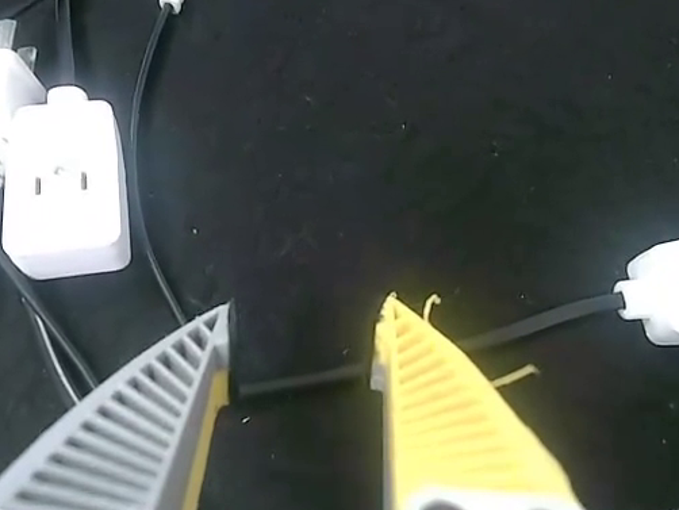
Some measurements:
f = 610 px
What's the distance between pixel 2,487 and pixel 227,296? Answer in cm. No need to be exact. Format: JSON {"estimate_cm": 11}
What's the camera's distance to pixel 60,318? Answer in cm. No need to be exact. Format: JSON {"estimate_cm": 17}
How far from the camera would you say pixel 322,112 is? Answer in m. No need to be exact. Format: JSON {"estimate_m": 0.22}
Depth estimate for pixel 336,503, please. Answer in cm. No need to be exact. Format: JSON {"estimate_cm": 17}
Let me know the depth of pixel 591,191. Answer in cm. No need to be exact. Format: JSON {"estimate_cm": 22}
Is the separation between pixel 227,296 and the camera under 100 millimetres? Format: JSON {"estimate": false}
